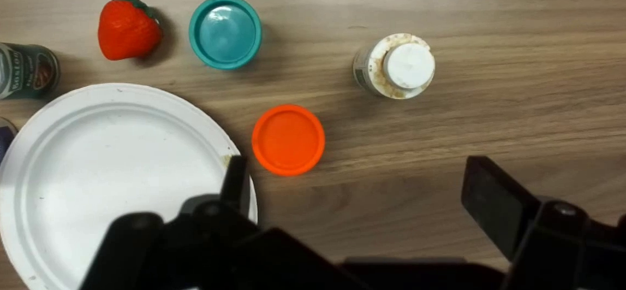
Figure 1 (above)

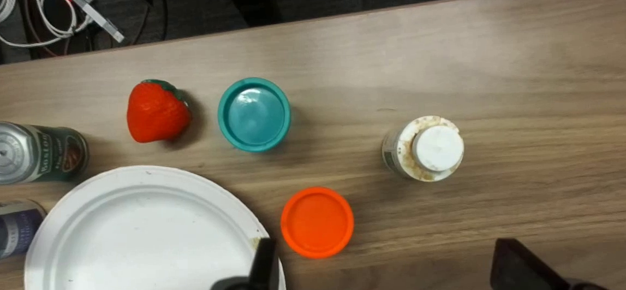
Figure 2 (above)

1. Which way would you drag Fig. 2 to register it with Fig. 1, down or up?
up
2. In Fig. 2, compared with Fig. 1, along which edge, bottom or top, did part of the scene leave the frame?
bottom
